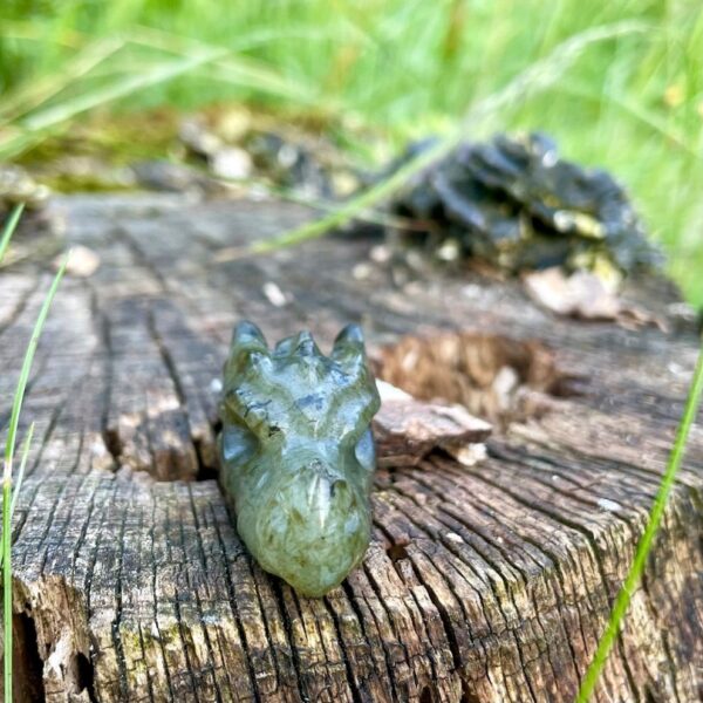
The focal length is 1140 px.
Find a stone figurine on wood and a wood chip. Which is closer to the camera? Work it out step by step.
Stone figurine on wood: pixel (300, 454), depth ≈ 17.7 cm
Wood chip: pixel (423, 429), depth ≈ 20.6 cm
Compare the depths: 17.7 < 20.6
Closer to the camera: stone figurine on wood
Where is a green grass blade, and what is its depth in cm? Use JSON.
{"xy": [473, 116], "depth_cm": 29.4}
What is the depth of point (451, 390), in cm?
26.6
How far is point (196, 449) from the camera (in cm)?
21.2
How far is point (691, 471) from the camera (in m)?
0.202
